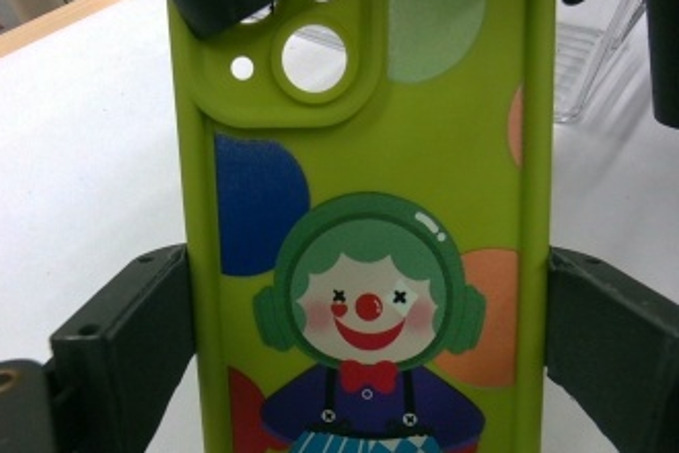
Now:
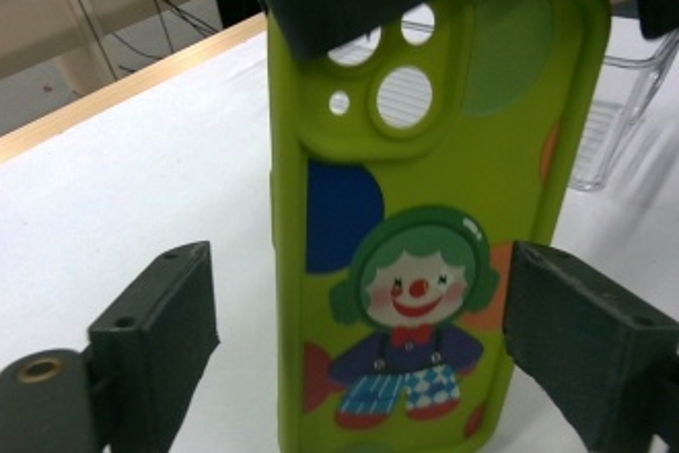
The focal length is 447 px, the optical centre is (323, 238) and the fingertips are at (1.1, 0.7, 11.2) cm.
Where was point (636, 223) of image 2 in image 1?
[614, 157]
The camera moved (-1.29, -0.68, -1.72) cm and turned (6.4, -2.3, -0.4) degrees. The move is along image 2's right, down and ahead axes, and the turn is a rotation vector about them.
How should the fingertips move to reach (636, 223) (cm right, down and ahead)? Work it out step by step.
In image 1: (614, 157)
Lens distortion: small
Corrected for the turn = (614, 157) rotated by (-6.4, 2.3, 0.4) degrees = (636, 208)
Disparity in y = 208 − 223 = -15 px
Pixels from centre = 208 − 238 = -30 px
Depth = (focal length × move down − pixels from centre × move ahead) / disparity = (447 × (-0.68) − (-30) × (-1.72)) / (-15) = (-303.96 − 51.6) / (-15) = -355.56 / (-15) = 23.7 cm
Right of the camera ≈ 16.8 cm
Down from the camera ≈ -0.8 cm
Offset = (right, down, depth) − fingertips = (16.8, -0.8, 23.7) − (1.1, 0.7, 11.2) = (15.7, -1.5, 12.5) cm
Between the fingers? no
